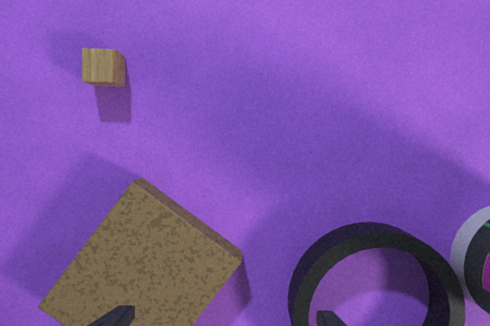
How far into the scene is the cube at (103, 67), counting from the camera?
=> 20.4 cm
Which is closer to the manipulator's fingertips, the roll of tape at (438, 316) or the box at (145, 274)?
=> the box
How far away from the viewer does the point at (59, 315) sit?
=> 20.8 cm
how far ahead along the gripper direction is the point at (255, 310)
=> 10.2 cm
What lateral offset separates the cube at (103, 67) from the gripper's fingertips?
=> 6.9 cm left
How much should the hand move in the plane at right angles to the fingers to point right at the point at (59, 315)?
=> 9.3 cm left, then 3.5 cm down
